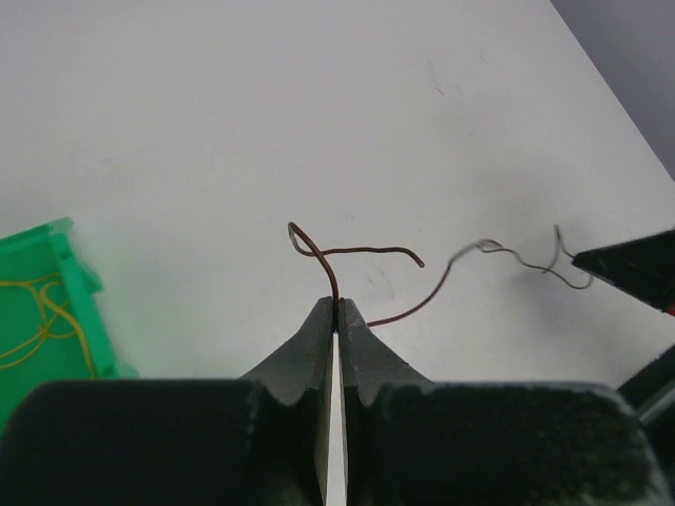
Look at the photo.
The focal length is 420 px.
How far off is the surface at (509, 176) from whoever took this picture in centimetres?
51.6
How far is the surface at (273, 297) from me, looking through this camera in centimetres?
39.3
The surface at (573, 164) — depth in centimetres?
55.2
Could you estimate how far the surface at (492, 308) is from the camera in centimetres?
45.2
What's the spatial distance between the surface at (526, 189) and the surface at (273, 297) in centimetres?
34.5
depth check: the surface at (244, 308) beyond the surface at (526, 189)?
no
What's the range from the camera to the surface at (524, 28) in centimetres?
61.4
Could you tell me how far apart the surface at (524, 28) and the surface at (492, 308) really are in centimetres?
44.5
